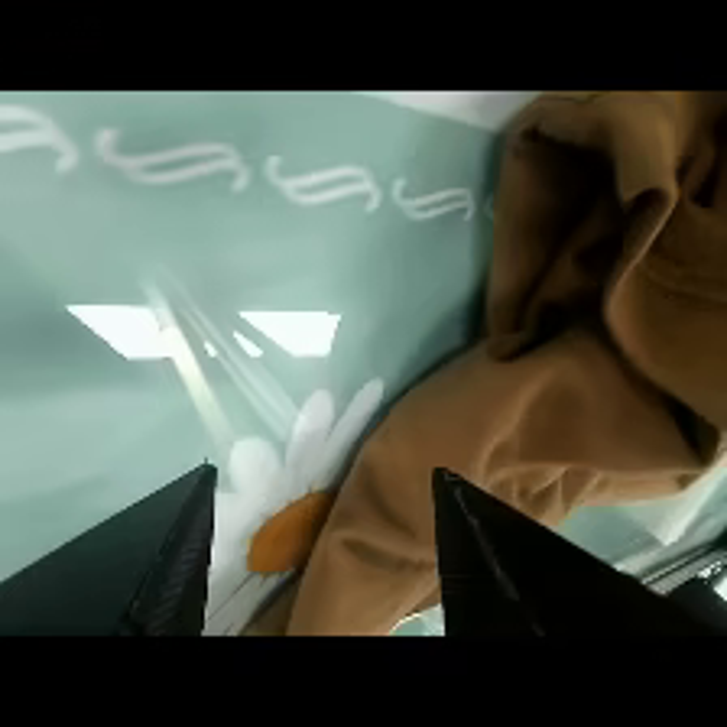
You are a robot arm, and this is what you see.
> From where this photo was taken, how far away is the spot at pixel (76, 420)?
16.8 cm
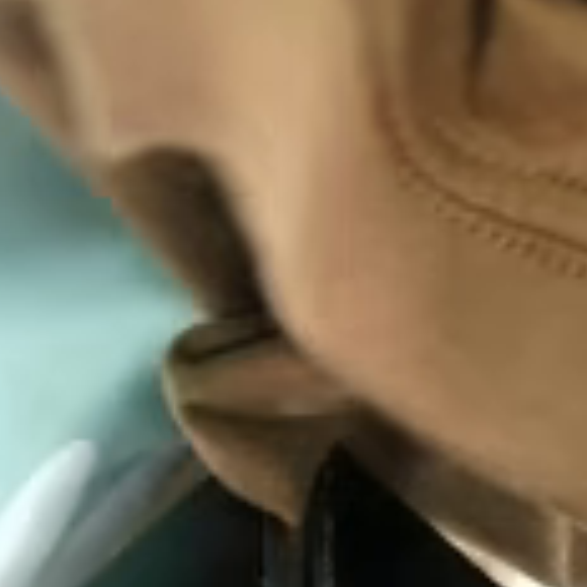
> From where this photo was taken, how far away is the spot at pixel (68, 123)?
13.7 cm
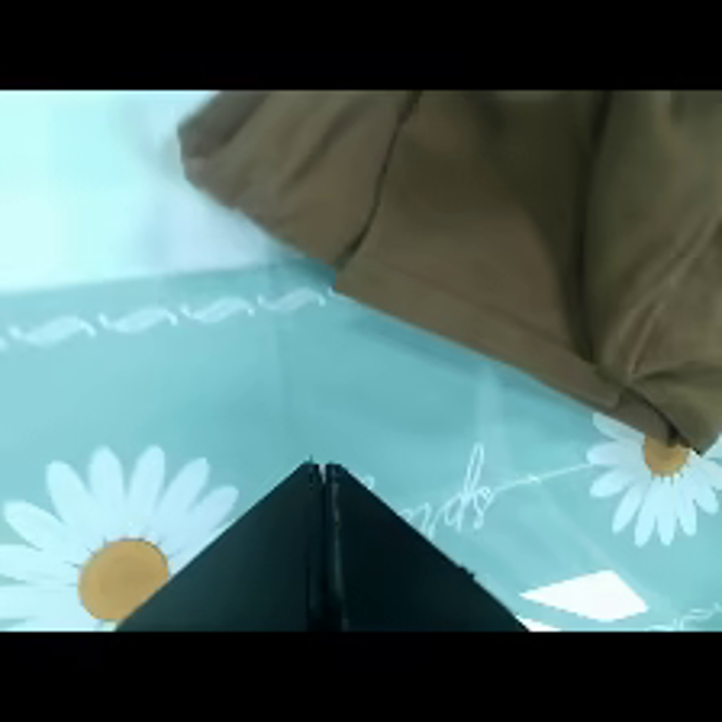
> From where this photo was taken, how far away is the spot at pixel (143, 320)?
32.8 cm
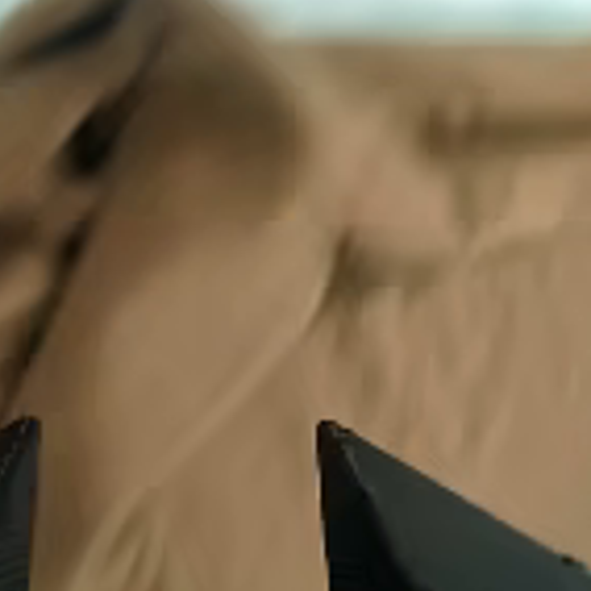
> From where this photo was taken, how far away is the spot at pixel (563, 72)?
41.0 cm
